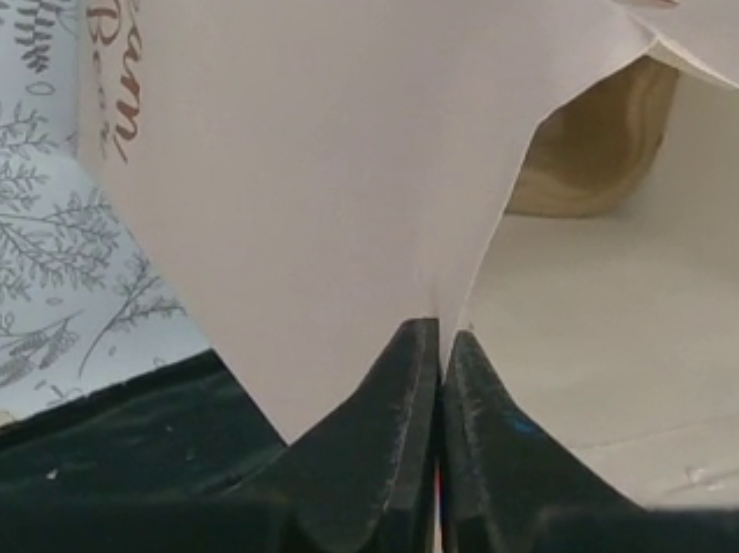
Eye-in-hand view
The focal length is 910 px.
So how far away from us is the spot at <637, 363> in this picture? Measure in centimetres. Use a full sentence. The distance between the lens and the spot at <637, 363> is 26.9 centimetres.
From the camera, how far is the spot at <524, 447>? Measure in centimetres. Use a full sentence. Seen from the camera, the spot at <524, 447> lies at a depth of 9.2 centimetres.
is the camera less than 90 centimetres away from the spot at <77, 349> Yes.
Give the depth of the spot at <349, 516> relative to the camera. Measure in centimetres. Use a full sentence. In camera coordinates, the spot at <349, 516> has a depth of 7.5 centimetres.
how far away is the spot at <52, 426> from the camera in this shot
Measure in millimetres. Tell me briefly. The depth of the spot at <52, 426> is 390 millimetres.
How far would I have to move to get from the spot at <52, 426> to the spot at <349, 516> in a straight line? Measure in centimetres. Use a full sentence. In the real scene, the spot at <52, 426> and the spot at <349, 516> are separated by 34.3 centimetres, point to point.
